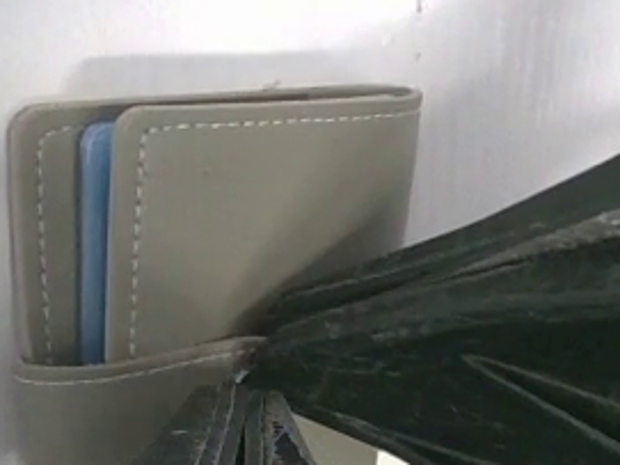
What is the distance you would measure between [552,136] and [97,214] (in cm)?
13.3

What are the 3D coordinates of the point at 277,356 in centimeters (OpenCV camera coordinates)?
(-0.6, 2.1, 15.1)

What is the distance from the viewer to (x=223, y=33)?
0.159m

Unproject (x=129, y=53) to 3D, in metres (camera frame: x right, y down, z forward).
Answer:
(-0.030, -0.029, 0.148)

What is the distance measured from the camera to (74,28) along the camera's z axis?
14.1 cm

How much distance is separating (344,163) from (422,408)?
0.151ft

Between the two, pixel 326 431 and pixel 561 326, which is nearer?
pixel 561 326

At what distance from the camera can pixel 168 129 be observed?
13.8 cm

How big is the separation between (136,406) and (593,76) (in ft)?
0.493

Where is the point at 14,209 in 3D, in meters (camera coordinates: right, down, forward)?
(-0.047, -0.004, 0.141)

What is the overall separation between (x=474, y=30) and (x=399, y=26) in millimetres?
24

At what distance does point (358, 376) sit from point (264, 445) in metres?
0.039

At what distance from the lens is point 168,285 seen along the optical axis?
0.482 ft

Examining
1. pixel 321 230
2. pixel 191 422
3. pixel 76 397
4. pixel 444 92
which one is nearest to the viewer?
pixel 191 422

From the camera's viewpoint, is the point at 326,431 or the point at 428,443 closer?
the point at 428,443

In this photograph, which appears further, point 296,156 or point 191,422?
point 296,156

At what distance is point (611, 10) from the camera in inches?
9.12

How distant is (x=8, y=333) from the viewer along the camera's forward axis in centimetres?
14.8

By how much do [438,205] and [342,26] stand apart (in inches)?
2.11

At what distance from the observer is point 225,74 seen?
16.2cm

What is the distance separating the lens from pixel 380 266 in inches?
6.09

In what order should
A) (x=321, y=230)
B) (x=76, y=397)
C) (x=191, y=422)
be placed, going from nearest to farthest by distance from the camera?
(x=191, y=422) → (x=76, y=397) → (x=321, y=230)

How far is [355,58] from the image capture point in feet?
0.592
